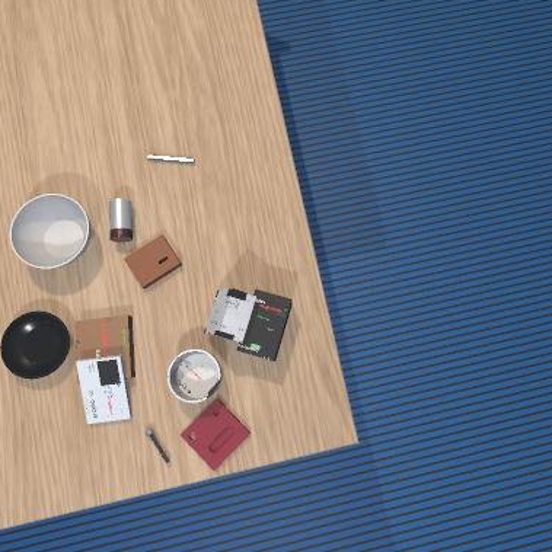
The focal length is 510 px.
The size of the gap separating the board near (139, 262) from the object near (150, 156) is 12 cm.
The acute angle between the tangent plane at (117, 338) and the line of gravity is 90 degrees.
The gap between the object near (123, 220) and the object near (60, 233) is 3 cm.
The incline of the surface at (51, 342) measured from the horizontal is 0 degrees.
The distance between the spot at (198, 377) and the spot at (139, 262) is 20 cm.
